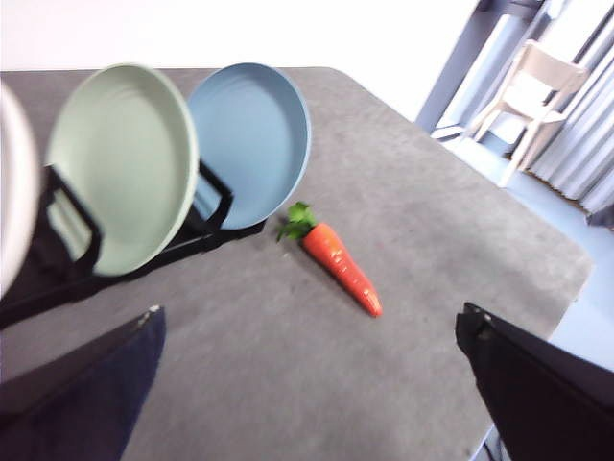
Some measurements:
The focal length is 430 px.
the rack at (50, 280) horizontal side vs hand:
left
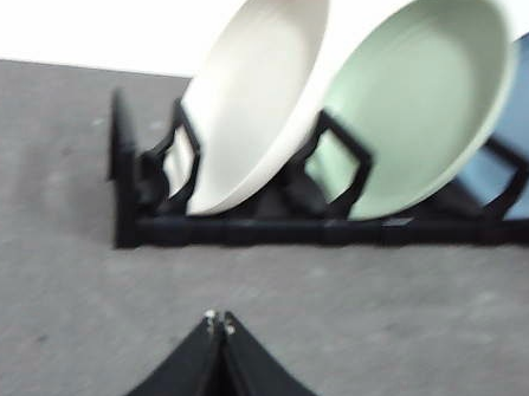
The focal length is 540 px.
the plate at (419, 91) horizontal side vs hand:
right
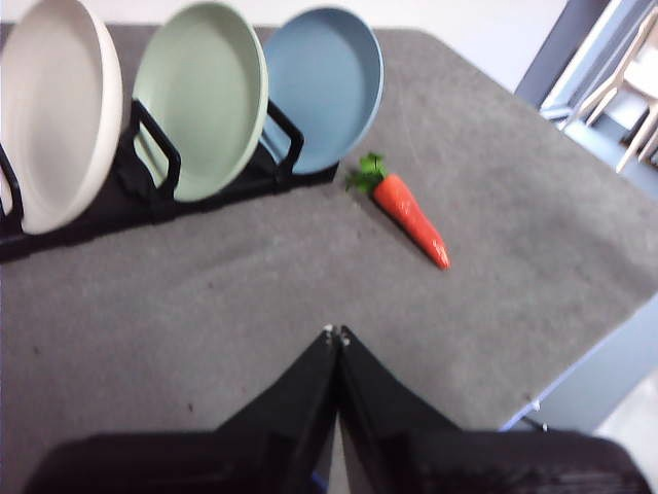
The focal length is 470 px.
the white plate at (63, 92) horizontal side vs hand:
left
